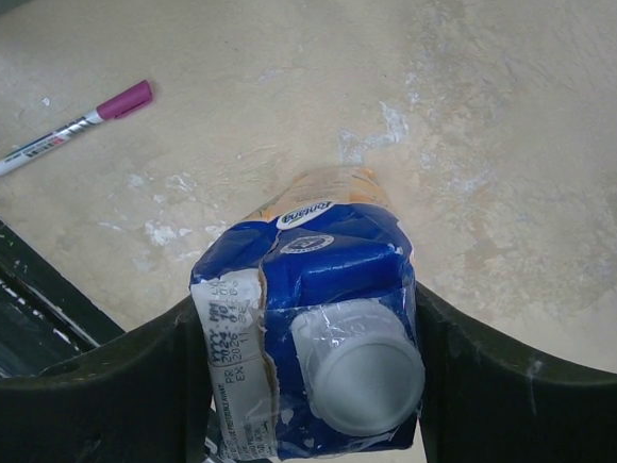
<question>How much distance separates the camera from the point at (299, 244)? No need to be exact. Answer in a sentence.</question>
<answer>From the viewpoint of this photo, the point at (299, 244) is 5 in away.</answer>
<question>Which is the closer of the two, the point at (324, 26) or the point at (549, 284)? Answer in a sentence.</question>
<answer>Looking at the point at (324, 26) and the point at (549, 284), the camera sits closer to the point at (324, 26).</answer>
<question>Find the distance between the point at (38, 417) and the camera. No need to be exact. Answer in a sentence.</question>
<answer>From the viewpoint of this photo, the point at (38, 417) is 2 in away.</answer>
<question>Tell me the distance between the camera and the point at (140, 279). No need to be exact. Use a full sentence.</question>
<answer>The distance from the camera to the point at (140, 279) comes out to 14 in.</answer>
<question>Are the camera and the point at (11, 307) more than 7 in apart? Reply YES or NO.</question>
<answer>YES</answer>
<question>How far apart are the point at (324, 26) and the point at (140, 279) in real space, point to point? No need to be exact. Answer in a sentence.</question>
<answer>The Euclidean distance from the point at (324, 26) to the point at (140, 279) measures 10 in.</answer>
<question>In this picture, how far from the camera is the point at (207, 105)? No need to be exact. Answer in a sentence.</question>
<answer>The z-distance from the camera to the point at (207, 105) is 12 in.</answer>
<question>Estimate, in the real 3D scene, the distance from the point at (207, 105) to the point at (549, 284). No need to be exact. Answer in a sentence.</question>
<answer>The direct distance between the point at (207, 105) and the point at (549, 284) works out to 13 in.</answer>
